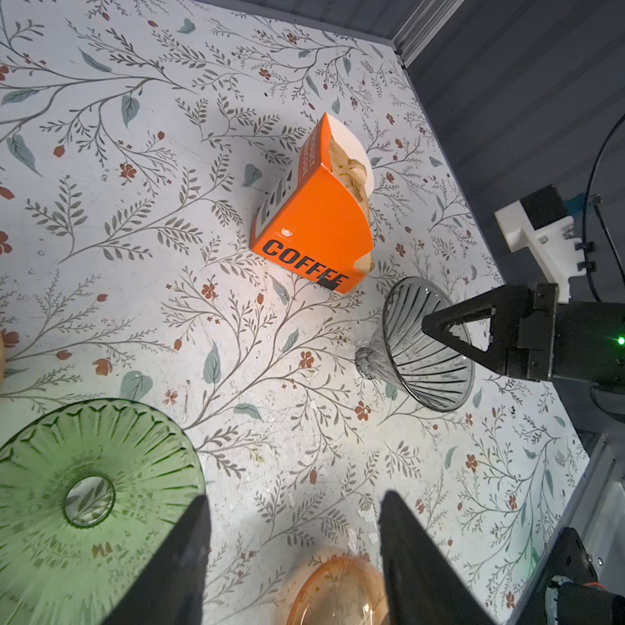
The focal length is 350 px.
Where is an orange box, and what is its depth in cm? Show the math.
Position in the image: (314, 227)
Opposite edges: (282, 176), (373, 237)
Size in the image = sqrt((373 - 282)**2 + (237 - 176)**2) = 110 px
Actual size ~ 8.8 cm
Distance = focal length * actual size / size in the image = 350 * 8.8 / 110 = 28.0 cm
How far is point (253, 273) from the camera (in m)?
0.326
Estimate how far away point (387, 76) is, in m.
0.563
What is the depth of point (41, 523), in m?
0.201
